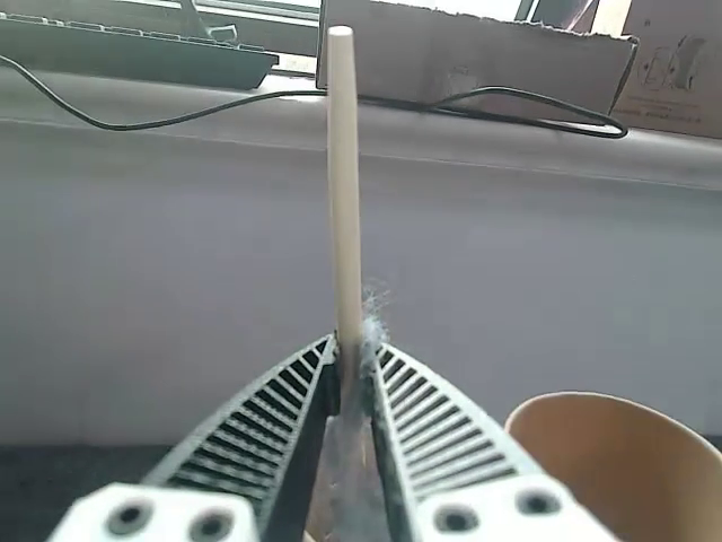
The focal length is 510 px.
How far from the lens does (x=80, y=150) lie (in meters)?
0.315

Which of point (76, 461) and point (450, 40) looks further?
point (76, 461)

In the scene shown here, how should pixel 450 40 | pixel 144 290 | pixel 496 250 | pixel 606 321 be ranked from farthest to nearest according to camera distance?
pixel 606 321
pixel 496 250
pixel 144 290
pixel 450 40

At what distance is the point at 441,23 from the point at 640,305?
29.0cm

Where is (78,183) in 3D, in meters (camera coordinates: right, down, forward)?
(-0.178, -0.055, 0.323)

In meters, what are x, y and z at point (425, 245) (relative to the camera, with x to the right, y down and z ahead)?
(0.048, -0.019, 0.377)

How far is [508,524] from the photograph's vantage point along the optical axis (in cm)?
7.1

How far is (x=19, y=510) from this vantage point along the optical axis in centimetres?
33.5

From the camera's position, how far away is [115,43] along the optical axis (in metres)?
0.261

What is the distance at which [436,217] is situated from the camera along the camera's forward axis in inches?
14.56

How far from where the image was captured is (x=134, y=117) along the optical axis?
0.269 m

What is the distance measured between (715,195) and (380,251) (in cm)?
26.2

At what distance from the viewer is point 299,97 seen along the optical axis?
11.28 inches

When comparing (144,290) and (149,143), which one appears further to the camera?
(144,290)

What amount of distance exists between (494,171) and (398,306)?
12.7cm

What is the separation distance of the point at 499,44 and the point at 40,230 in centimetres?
30.5

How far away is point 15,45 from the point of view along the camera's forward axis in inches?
9.85
